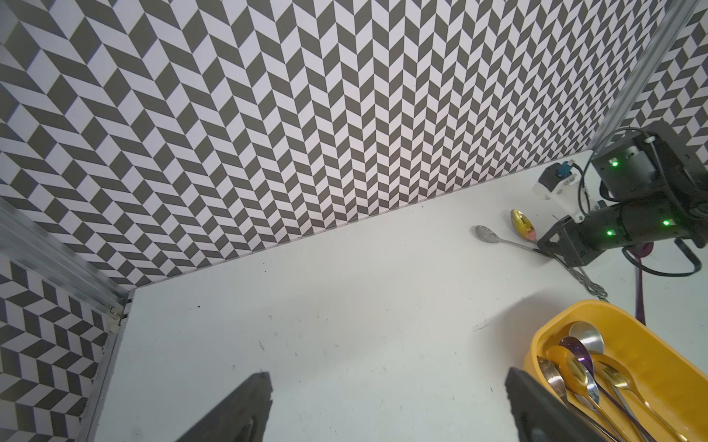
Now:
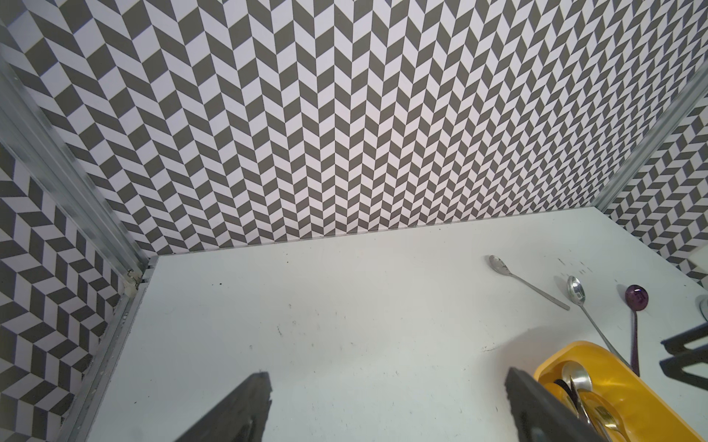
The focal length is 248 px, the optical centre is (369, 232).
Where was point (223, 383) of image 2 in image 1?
[209, 407]
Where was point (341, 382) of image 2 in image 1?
[327, 387]
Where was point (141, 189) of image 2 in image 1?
[96, 227]
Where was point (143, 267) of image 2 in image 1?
[124, 302]
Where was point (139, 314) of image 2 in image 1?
[123, 351]
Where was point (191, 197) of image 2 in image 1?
[151, 225]
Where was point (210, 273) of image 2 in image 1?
[190, 296]
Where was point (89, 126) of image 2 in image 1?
[16, 174]
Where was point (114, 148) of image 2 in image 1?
[52, 192]
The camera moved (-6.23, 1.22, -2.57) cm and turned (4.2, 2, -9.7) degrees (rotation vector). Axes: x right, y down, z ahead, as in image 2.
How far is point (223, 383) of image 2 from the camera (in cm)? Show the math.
Same point in image 1: (209, 407)
Lens distortion: small, but non-square pixels can throw off triangulation
Estimated depth ≈ 32.4 cm
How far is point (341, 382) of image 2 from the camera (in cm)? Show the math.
Same point in image 1: (327, 387)
Lens distortion: small, but non-square pixels can throw off triangulation
Estimated depth ≈ 34.0 cm
